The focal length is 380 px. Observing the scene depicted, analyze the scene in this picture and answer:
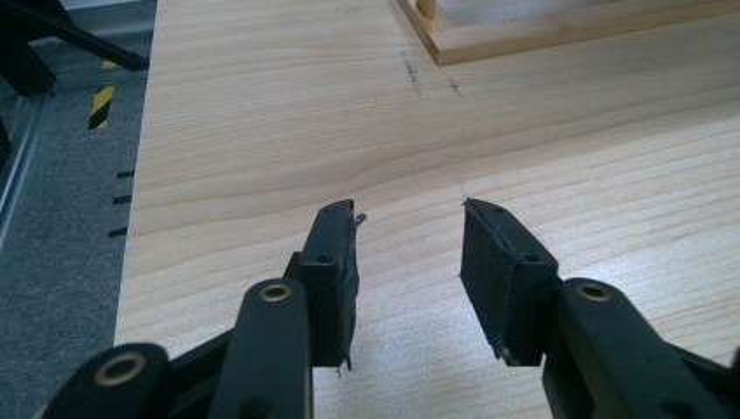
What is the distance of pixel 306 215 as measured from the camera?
0.556ft

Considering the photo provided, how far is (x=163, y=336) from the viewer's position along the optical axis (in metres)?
0.140

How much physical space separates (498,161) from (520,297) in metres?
0.121

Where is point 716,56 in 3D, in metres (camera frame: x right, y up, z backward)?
(0.208, 0.092, -0.227)

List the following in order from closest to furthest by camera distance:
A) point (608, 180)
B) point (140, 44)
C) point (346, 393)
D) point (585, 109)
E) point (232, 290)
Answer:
point (346, 393)
point (232, 290)
point (608, 180)
point (585, 109)
point (140, 44)

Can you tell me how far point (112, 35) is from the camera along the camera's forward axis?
1339 millimetres

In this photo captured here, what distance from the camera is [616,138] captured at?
191mm

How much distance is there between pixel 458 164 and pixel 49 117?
4.764 ft

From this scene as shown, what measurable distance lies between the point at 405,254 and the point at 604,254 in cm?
8.2

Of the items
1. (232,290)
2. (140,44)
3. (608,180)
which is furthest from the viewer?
(140,44)

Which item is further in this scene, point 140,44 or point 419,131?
point 140,44

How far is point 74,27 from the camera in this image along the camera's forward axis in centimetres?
116.9

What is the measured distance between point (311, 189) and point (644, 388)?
147 mm

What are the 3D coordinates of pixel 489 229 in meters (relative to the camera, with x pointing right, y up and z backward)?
(0.027, -0.004, -0.086)

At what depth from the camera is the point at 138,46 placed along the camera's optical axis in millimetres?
1307

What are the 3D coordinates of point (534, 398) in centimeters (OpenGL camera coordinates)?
(5.5, -6.3, -12.6)

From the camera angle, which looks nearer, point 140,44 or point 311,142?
point 311,142

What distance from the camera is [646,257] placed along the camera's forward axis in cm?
15.4

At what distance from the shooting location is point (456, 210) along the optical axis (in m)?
0.169

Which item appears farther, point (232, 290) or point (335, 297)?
point (232, 290)

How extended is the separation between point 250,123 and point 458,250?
12.8 centimetres

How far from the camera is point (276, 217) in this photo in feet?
0.555

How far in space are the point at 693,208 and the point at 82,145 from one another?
1366mm
